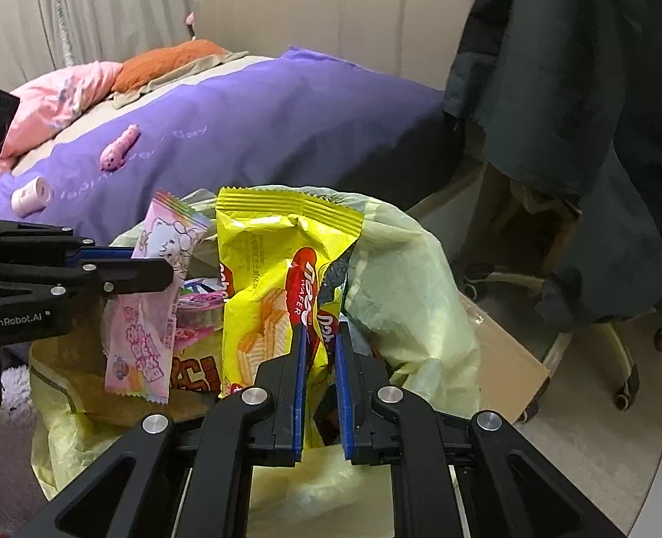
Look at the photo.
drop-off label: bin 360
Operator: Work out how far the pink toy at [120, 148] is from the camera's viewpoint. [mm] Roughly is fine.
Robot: 394 millimeters.
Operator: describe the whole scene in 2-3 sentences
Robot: A pale yellow-green plastic bag holding colorful snack packets sits in front of a bed with purple bedding and pink and orange pillows. Black gripper jaws with blue inner edges reach in from the bottom to a yellow packet, and another black gripper on the left is by a pink packet. On the right there's dark clothing hanging over a wheeled chair, with a piece of cardboard on the floor.
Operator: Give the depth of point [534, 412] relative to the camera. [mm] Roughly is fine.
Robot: 576 millimeters.
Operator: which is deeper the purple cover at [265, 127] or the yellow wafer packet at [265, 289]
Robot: The purple cover.
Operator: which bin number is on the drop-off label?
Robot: The drop-off label says bin 360.
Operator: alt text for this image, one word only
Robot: Snacks
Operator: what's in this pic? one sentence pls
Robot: Black robot gripper jaws are at a yellow snack packet over an open plastic bag of snacks, with a bed behind it.
